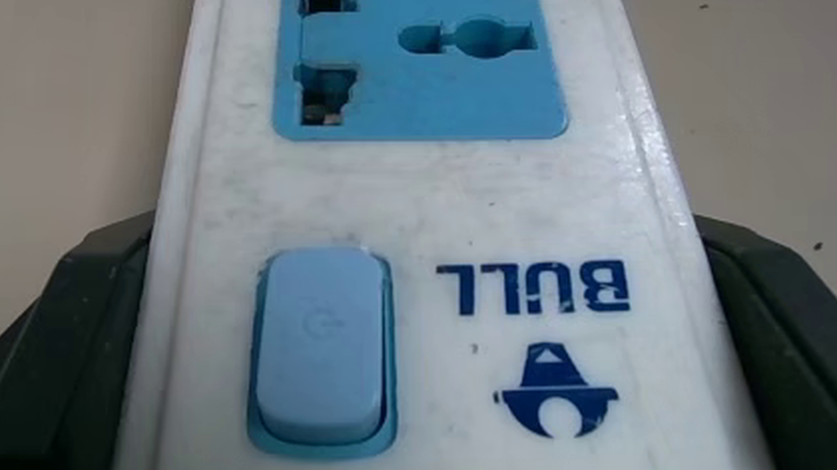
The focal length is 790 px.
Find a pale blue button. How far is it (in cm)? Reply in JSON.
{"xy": [321, 321], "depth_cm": 6.9}
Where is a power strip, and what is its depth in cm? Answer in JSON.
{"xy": [437, 385], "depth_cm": 6.8}
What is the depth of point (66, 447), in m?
0.06
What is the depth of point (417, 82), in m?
0.09
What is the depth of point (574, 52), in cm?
9.3
